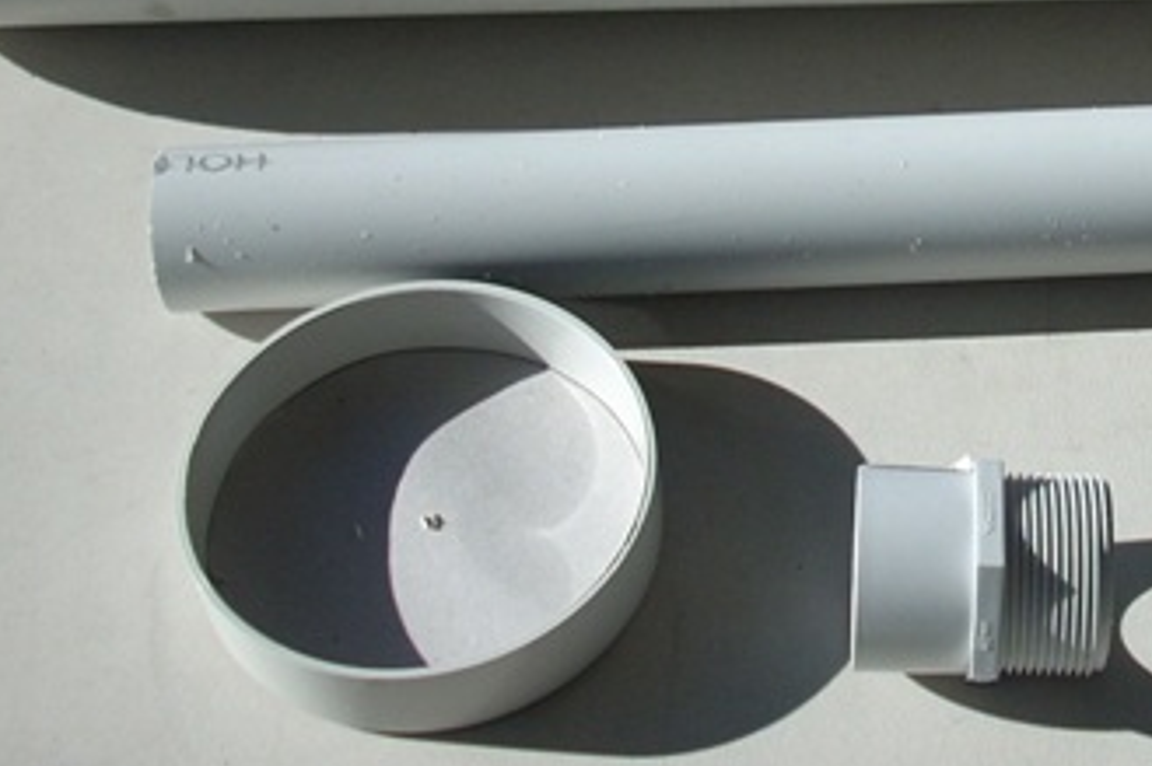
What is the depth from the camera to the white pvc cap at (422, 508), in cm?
72.7
